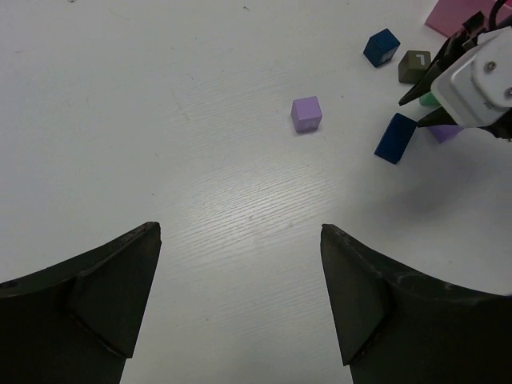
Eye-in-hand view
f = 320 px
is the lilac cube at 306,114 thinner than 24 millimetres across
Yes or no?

No

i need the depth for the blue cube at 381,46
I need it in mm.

404

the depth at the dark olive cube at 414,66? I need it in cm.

39.6

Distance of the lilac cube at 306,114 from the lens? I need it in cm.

38.0

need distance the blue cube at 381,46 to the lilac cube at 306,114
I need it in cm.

14.2

